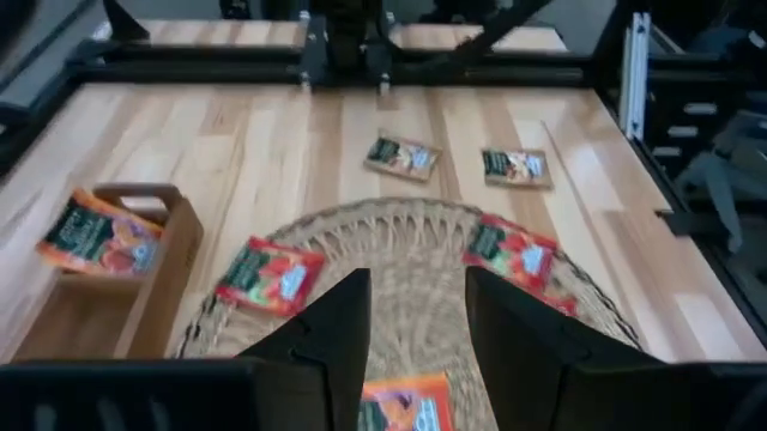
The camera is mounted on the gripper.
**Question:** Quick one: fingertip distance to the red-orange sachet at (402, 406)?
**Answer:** roughly 209 mm

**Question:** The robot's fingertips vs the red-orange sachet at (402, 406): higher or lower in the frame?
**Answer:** higher

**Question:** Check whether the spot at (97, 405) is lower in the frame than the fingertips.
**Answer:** yes

